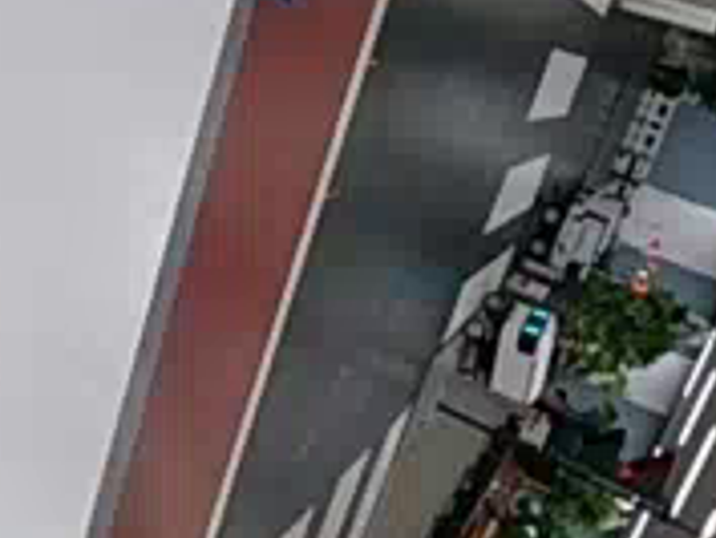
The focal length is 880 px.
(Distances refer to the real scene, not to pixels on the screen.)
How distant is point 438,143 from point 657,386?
11.708 meters

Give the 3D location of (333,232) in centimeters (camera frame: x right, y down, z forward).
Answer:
(-10.8, -15.3, 359.7)

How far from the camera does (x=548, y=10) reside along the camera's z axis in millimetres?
5845

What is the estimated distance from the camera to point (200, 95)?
563 millimetres

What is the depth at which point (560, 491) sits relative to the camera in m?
14.537

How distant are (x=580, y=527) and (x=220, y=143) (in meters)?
12.997

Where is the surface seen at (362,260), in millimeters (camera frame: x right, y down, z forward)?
(8, -43, 4140)

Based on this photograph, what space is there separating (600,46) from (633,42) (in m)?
2.722

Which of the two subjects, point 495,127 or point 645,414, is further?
point 645,414

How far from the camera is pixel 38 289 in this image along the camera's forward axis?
493 mm

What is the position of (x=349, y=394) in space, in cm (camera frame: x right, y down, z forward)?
(-6.0, 71.0, 506.4)

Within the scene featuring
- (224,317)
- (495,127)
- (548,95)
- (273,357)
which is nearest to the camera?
(224,317)

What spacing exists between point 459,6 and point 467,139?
1.354m

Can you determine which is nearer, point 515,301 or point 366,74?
point 366,74

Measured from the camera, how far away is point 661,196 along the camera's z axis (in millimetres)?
16011

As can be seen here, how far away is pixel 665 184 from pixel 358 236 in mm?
13289

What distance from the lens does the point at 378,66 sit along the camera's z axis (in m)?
3.301

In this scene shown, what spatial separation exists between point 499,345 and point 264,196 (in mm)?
5261

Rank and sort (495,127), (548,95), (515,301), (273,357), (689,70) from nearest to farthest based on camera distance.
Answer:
(273,357)
(495,127)
(548,95)
(515,301)
(689,70)

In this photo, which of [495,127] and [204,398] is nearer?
[204,398]

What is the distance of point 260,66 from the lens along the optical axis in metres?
2.429

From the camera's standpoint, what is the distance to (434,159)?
465.0 cm

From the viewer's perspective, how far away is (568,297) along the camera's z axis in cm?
979.1
